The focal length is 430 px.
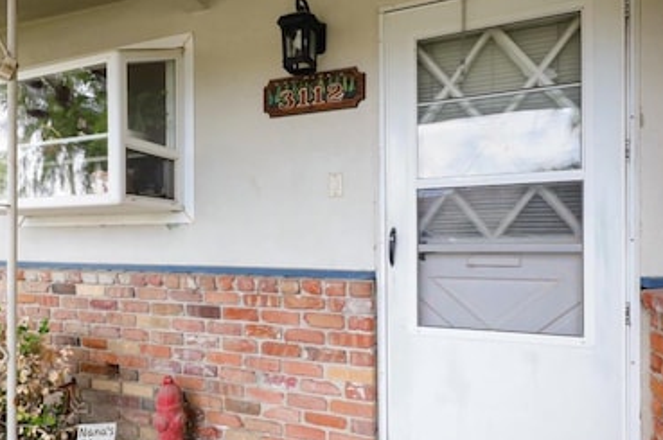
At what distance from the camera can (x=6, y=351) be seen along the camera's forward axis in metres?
1.31

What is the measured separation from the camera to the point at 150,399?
2.39m

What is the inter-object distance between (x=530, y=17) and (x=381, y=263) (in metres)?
1.26

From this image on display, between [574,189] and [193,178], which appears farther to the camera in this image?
[193,178]

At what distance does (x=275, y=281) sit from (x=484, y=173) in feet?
3.72

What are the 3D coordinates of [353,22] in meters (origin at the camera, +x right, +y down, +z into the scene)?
(0.10, -0.97, 2.14)

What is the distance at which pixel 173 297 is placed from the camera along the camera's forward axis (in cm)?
237

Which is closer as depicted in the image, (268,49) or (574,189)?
(574,189)

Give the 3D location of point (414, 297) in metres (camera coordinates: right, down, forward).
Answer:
(0.39, 0.37, 2.03)

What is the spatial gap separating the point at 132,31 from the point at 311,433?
8.19 feet

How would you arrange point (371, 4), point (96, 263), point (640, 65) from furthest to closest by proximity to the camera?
point (96, 263) > point (371, 4) > point (640, 65)

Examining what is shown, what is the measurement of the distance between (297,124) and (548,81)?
115 cm

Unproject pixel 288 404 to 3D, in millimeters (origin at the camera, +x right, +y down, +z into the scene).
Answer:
(-229, 954, 2138)

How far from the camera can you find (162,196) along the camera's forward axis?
233 cm

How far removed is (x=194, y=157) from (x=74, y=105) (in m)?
0.69

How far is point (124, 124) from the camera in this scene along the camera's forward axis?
213cm

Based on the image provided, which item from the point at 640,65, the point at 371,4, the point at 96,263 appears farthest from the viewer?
the point at 96,263

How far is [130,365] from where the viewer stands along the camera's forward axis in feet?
8.00

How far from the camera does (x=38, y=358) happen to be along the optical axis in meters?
1.93

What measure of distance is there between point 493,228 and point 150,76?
197 centimetres

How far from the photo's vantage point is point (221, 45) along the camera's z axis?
235 cm

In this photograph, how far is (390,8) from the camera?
82.5 inches
